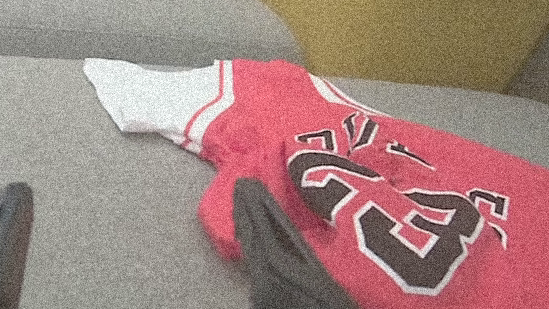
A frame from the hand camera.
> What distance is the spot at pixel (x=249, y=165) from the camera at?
Approximately 30.6 cm
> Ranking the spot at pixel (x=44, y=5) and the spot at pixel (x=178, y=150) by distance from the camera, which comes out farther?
The spot at pixel (x=44, y=5)
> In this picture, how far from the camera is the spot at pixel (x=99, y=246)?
Approximately 24.5 cm
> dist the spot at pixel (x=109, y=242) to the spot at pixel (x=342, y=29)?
Approximately 59.8 cm
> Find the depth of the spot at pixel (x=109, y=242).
Approximately 24.9 cm
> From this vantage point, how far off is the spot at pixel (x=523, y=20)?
Approximately 81.2 cm
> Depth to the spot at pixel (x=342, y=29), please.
Approximately 77.5 cm
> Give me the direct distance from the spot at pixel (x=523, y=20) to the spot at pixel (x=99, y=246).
Approximately 74.4 cm
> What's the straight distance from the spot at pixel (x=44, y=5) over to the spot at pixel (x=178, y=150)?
Approximately 34.6 cm
